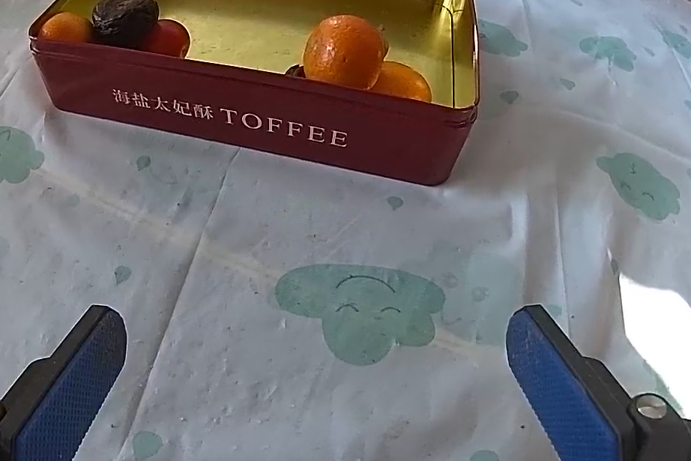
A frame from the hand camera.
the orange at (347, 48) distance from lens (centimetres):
20.1
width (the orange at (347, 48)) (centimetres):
3.6
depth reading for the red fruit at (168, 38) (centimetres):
24.3
